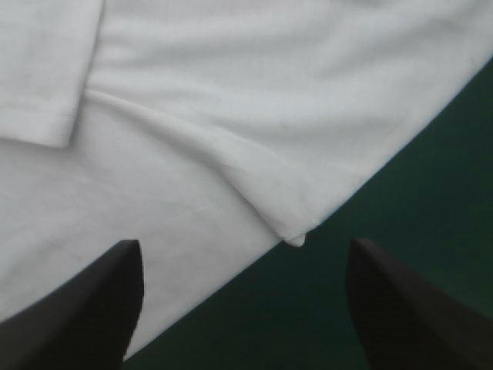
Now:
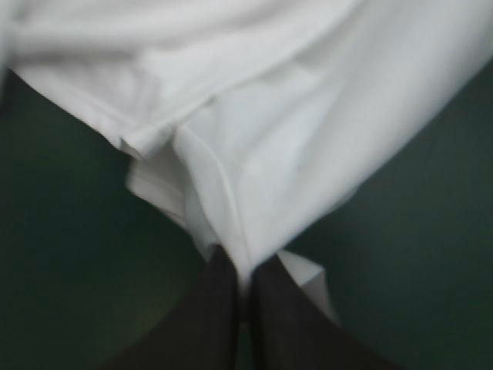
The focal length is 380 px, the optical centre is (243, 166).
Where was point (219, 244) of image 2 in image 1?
on the gripper
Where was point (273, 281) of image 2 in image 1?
on the gripper
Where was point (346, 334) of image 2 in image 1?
on the gripper
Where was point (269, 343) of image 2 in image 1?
on the gripper
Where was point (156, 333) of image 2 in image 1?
on the gripper
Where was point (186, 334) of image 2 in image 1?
on the gripper
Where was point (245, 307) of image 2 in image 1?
on the gripper
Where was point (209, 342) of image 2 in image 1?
on the gripper
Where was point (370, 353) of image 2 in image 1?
on the gripper
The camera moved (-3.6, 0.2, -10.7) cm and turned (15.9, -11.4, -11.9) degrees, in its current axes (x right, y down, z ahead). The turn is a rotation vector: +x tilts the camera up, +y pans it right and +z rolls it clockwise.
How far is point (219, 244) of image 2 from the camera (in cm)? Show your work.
Same point in image 1: it moves with the camera, so can't triangulate
Estimated depth ≈ 10.9 cm
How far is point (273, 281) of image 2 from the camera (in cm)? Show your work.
Same point in image 1: it moves with the camera, so can't triangulate
Estimated depth ≈ 8.9 cm
